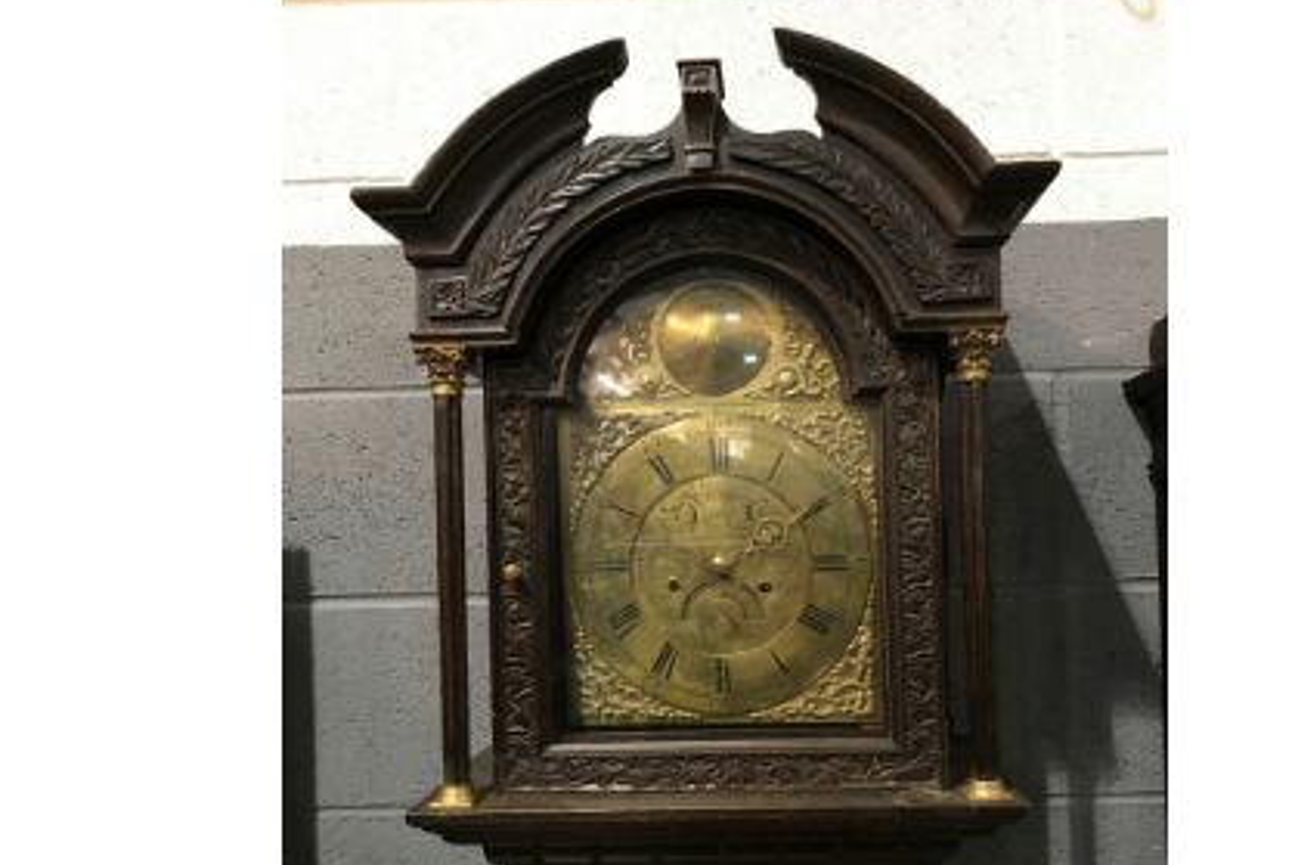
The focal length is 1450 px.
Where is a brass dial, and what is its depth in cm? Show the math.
Pixel: (720, 565)
Opposite edges: (571, 581), (869, 547)
Span in the image = √((869 − 571)² + (581 − 547)²) = 300 px
True span ≈ 28.8 cm
Depth = focal length × true span ÷ span in the image = 1450 × 28.8 ÷ 300 = 139.2 cm
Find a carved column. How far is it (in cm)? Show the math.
Pixel: (974, 559)
Opposite edges: (974, 323), (980, 801)
Span in the image = √((980 − 974)² + (801 − 323)²) = 478 px
True span ≈ 45.1 cm
Depth = focal length × true span ÷ span in the image = 1450 × 45.1 ÷ 478 = 136.8 cm
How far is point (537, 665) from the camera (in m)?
1.391
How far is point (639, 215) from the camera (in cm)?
138.0
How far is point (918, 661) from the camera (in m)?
1.375
